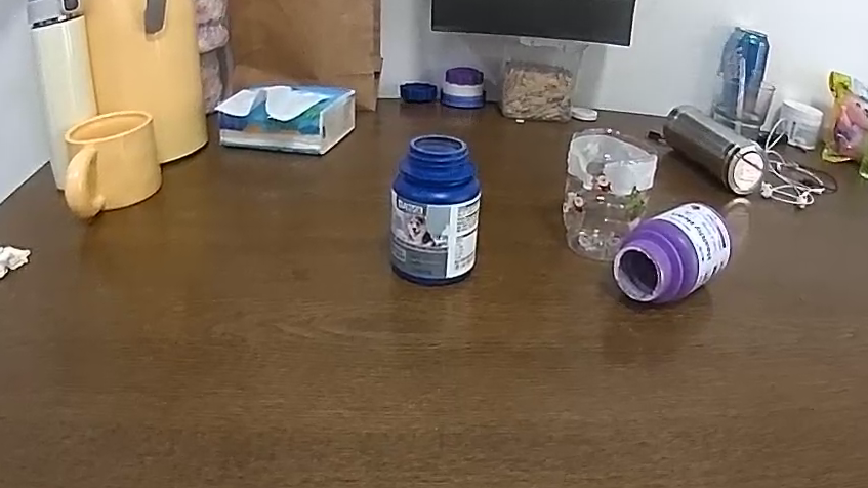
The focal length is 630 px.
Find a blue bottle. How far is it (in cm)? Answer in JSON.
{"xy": [436, 209], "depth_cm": 42.1}
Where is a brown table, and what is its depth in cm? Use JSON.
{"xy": [393, 455], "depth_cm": 32.9}
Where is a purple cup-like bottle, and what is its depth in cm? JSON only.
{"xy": [674, 252], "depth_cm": 41.5}
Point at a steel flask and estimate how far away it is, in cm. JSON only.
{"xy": [715, 160], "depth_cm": 65.3}
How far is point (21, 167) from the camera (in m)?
0.903
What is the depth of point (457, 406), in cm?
36.2
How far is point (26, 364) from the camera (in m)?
0.370
